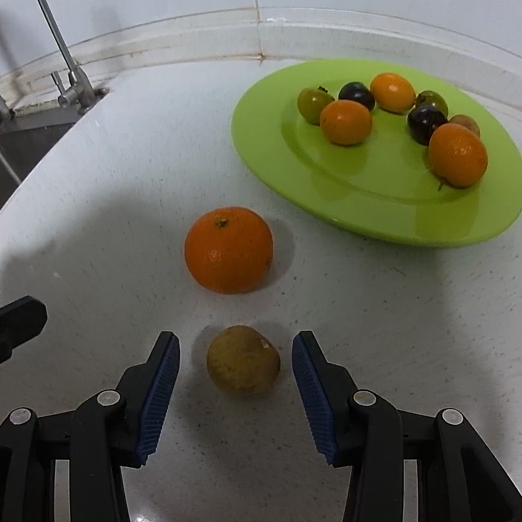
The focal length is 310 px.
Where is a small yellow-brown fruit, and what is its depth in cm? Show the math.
Pixel: (242, 366)
Edge pixels: (214, 337), (270, 388)
Size in pixels = sqrt((270 - 214)**2 + (388 - 337)**2) = 76 px
Physical size ~ 2.9 cm
Depth = focal length * physical size / size in pixels = 310 * 2.9 / 76 = 11.8 cm
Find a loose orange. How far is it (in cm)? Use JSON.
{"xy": [229, 249], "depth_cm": 12.8}
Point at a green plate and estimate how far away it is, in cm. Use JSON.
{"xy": [382, 207], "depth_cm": 14.9}
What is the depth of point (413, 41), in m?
0.222
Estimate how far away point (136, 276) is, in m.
0.165
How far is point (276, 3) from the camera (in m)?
0.255
